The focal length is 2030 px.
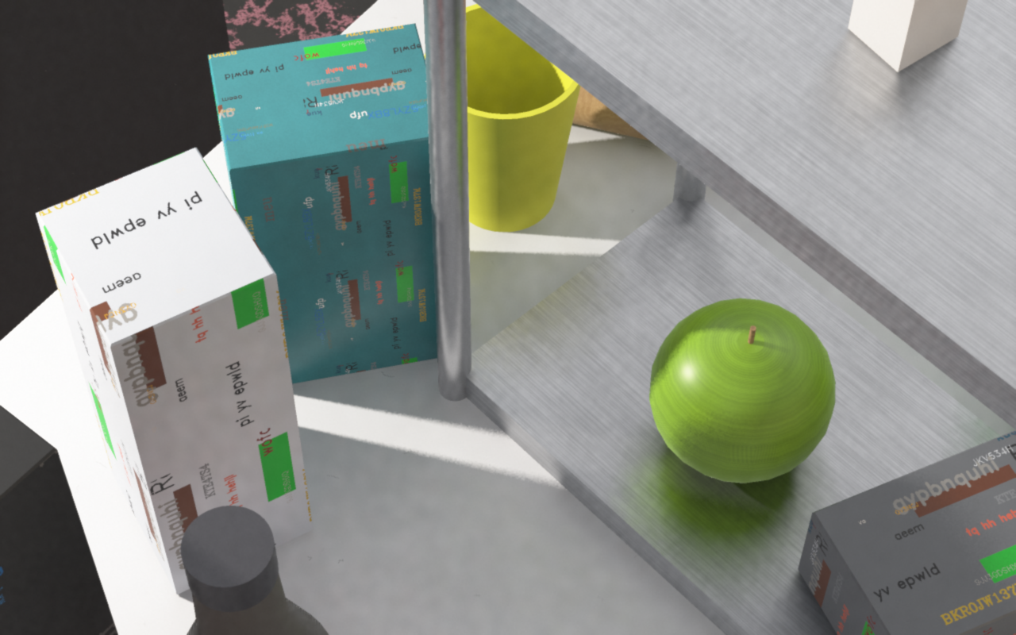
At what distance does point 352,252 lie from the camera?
0.896 metres

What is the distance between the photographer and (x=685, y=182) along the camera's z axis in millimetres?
1002

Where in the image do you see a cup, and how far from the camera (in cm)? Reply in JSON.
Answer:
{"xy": [515, 142], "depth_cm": 95.3}

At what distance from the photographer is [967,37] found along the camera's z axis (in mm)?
707

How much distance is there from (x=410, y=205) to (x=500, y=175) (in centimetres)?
10.7

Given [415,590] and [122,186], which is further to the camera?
[415,590]

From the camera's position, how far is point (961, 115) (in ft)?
2.251

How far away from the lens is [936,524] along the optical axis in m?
0.848

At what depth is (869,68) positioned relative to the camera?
698mm

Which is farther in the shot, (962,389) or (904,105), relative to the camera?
(962,389)

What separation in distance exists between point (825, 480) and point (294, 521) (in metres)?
0.239

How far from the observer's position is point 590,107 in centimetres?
104.3

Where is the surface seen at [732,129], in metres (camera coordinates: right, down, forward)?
(0.075, -0.063, 0.682)

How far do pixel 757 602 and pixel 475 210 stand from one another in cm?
25.2

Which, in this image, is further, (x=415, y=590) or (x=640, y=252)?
(x=640, y=252)

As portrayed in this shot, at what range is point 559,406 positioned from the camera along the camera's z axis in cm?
94.1

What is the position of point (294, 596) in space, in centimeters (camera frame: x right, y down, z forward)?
(-9.5, 12.4, 90.3)

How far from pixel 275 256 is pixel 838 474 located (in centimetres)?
27.1
